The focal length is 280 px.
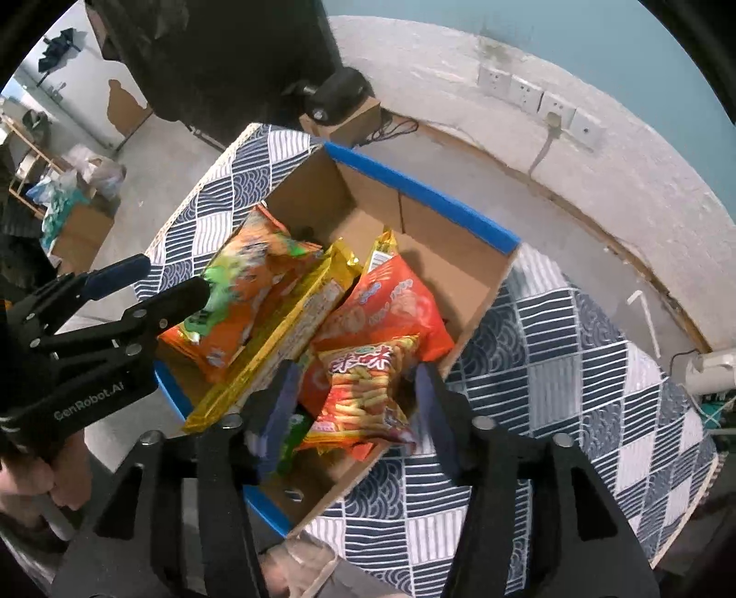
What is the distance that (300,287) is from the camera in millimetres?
250

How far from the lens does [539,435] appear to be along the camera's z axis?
0.235 m

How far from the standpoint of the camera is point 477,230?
8.74 inches

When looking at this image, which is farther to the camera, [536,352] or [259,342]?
[536,352]

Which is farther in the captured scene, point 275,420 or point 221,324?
point 221,324

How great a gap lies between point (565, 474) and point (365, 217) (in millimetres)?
348

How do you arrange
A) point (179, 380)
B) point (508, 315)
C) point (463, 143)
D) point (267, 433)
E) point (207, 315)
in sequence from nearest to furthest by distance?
point (267, 433) → point (207, 315) → point (179, 380) → point (508, 315) → point (463, 143)

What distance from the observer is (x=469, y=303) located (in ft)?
0.976

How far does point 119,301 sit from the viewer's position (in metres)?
0.942

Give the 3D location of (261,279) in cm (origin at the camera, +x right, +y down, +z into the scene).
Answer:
(-8.0, -1.5, 23.0)

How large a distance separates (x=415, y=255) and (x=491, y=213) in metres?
0.534

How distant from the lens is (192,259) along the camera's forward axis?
408 mm

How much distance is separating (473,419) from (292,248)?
204mm

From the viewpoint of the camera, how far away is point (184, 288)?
0.130m

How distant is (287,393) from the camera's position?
99mm

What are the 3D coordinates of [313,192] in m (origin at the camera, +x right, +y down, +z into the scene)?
(-0.049, -0.120, 0.308)

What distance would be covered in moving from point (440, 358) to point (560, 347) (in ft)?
0.528

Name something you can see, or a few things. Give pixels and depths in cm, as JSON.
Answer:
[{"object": "long yellow pack", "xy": [281, 332], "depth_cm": 22.1}, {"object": "orange-and-green snack bag", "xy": [244, 294], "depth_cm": 22.4}, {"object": "red stick-snack bag", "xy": [364, 396], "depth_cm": 15.6}, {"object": "blue-and-white patterned cloth", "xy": [552, 358], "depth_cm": 24.9}]
